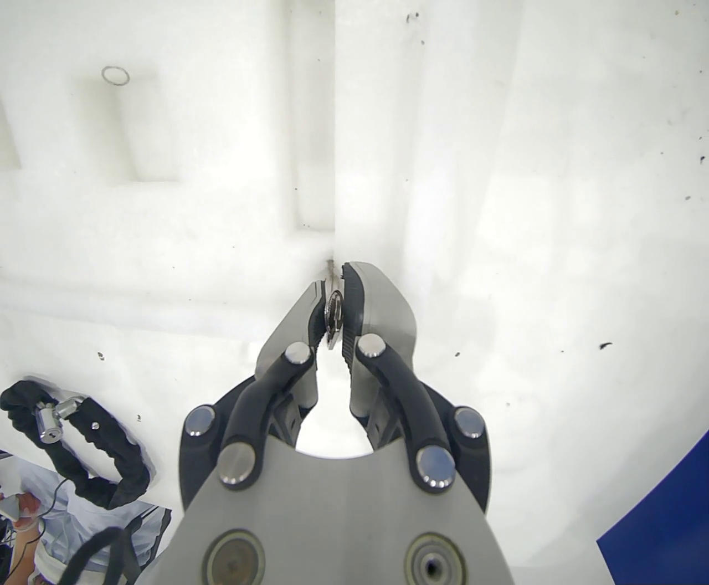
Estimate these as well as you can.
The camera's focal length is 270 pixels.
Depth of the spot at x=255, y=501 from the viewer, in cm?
Estimated at 5.4cm.
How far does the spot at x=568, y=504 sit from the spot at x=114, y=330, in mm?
Roughly 456mm in a straight line.
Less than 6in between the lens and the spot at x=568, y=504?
No.
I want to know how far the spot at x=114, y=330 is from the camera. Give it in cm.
Depth: 21.9cm.
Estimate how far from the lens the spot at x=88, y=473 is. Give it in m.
Estimated at 0.355m.
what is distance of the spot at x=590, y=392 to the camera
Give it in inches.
I'd estimate 7.1in.
